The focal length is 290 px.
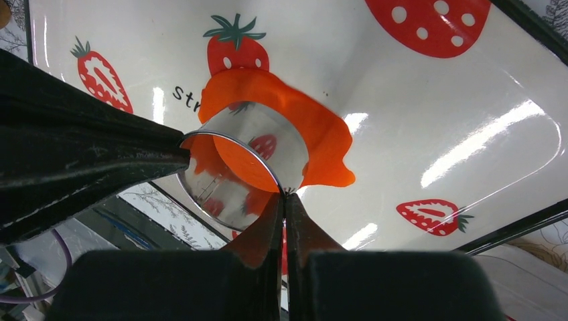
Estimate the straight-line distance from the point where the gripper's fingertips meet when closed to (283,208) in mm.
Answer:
29

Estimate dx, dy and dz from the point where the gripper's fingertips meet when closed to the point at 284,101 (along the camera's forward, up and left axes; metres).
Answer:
(0.042, 0.060, 0.001)

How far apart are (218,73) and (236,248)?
15.1 centimetres

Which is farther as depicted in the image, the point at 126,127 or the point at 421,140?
the point at 421,140

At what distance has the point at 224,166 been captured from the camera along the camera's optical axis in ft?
0.617

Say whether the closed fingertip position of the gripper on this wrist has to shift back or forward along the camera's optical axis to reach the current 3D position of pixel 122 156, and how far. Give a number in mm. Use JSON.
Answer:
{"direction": "back", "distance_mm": 37}

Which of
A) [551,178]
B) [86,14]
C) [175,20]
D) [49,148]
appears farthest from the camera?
[86,14]

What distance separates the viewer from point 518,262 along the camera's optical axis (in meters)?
0.190

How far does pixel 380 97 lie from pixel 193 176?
0.118 metres

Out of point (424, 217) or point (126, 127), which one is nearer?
point (126, 127)

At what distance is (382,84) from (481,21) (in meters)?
0.052

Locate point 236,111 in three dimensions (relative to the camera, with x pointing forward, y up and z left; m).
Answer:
(0.156, 0.028, 0.027)

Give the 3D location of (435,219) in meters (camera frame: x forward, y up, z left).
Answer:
(0.197, -0.038, -0.101)

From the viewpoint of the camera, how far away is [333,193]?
218 millimetres

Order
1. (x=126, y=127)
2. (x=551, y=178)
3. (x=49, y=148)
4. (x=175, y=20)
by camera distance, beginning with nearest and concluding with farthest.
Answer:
1. (x=49, y=148)
2. (x=126, y=127)
3. (x=551, y=178)
4. (x=175, y=20)

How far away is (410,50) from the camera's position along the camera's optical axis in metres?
0.149

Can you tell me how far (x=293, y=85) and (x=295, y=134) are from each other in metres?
0.040

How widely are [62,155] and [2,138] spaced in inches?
0.60

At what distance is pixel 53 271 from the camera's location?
0.623 m

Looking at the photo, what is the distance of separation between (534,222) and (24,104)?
0.235 metres

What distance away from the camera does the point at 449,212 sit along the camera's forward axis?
191 mm

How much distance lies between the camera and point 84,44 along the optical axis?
0.756 feet

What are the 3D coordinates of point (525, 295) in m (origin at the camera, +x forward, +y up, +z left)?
(0.202, -0.093, -0.168)

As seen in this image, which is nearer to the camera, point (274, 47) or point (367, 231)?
point (274, 47)

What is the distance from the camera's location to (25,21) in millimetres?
245

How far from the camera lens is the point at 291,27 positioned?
0.165 m

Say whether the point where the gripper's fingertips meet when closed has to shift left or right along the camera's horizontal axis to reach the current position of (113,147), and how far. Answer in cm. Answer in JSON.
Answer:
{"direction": "left", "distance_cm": 6.5}
